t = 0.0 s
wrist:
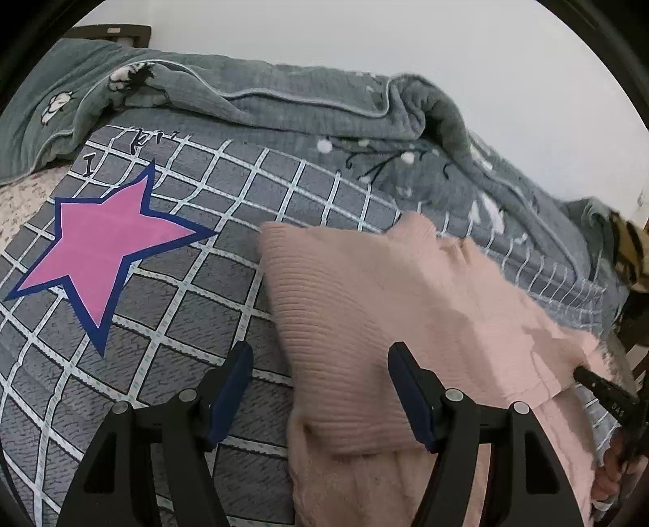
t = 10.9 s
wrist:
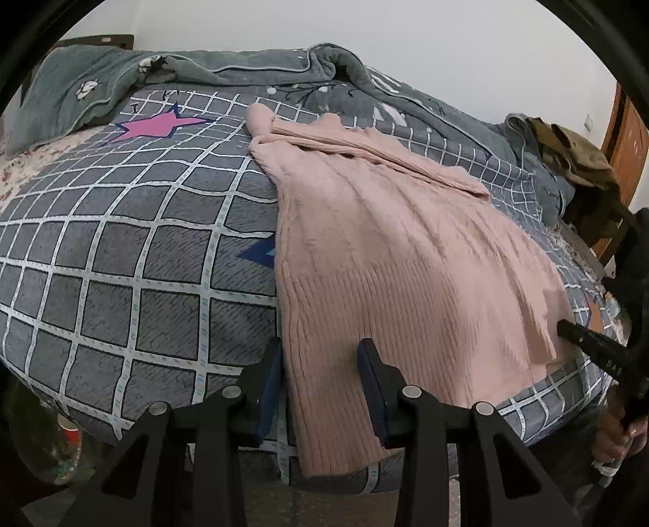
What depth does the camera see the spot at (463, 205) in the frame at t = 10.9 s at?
23.4cm
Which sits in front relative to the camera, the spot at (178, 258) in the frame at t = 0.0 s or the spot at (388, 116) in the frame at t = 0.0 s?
the spot at (178, 258) in the frame at t = 0.0 s
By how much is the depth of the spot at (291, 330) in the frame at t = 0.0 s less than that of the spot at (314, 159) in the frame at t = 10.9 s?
11.0cm
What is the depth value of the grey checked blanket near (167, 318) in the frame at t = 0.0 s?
11.7cm
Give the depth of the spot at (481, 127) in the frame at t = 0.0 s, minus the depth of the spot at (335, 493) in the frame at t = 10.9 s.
42.8cm
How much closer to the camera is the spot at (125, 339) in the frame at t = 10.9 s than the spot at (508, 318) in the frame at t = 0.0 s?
13.0cm
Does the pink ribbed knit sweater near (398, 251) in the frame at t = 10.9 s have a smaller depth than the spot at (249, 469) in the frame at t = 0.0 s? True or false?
false
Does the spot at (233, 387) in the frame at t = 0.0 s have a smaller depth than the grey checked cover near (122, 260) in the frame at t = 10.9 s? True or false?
true
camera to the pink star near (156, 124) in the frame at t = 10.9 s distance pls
26.3cm
